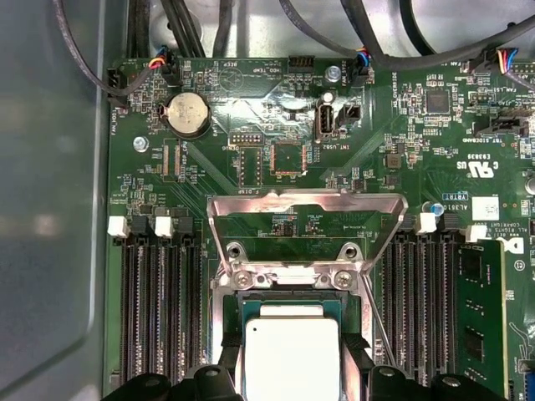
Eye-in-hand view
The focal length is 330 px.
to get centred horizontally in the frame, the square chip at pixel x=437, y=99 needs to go left.
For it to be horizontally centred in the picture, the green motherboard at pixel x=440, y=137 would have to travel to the left.
